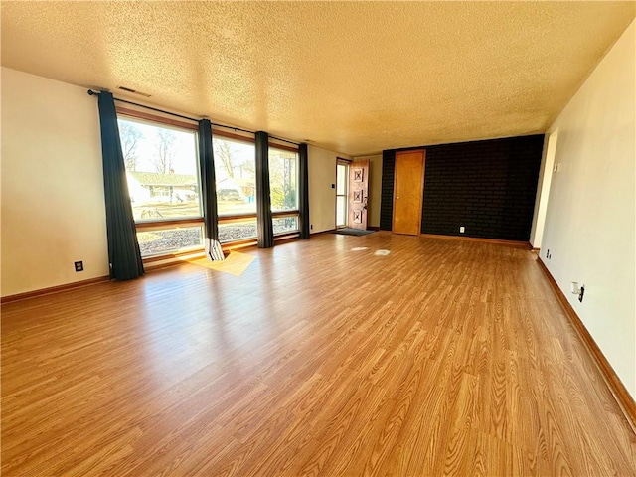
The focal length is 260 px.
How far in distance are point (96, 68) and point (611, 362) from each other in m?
4.80

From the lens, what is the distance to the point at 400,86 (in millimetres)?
2977

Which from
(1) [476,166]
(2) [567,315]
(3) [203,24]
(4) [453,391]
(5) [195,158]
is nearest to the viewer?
(4) [453,391]

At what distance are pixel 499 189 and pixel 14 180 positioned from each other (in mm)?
8062

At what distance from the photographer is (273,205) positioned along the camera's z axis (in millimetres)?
5996

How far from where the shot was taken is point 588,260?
2.15 m

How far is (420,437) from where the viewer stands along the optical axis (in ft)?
4.04

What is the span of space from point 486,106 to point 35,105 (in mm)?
5483

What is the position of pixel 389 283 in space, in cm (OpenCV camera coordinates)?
(91, 58, 333)

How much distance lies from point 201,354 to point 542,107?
17.0ft

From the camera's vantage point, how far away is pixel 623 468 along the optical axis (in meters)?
1.09

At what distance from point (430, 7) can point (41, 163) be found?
4019 millimetres

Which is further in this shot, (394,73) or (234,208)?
(234,208)

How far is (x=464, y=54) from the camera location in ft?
7.52

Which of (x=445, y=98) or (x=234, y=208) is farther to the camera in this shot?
(x=234, y=208)

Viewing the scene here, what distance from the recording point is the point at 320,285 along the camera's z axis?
3.26 m

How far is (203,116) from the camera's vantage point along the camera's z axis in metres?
4.17

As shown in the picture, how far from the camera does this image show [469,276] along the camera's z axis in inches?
142

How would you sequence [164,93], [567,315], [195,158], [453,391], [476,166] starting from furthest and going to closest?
[476,166] → [195,158] → [164,93] → [567,315] → [453,391]

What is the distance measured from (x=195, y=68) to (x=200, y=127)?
72.7 inches

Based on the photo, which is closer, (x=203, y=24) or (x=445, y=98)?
(x=203, y=24)

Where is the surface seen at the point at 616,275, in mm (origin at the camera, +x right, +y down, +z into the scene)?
(1914, 239, 1668)

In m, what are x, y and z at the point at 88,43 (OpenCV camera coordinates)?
(-1.89, -1.61, 2.15)
